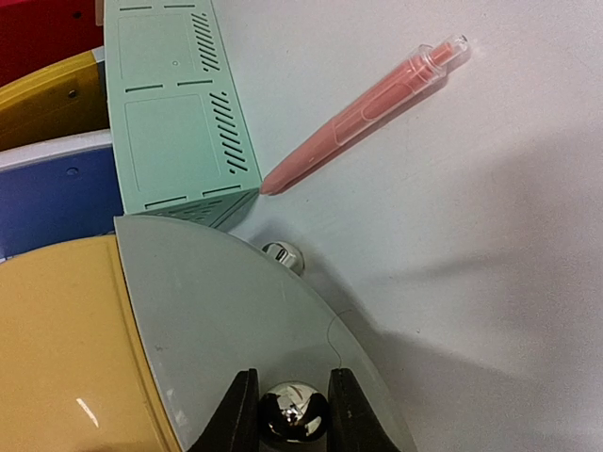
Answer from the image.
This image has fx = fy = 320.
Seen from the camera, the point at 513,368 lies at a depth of 7.9 centimetres.
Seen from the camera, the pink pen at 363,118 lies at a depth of 10.8 centimetres.
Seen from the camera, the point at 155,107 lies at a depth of 18.5 centimetres.
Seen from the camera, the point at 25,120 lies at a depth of 17.6 centimetres.
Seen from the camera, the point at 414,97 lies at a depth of 9.4 centimetres.
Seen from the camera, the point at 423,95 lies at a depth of 9.1 centimetres.
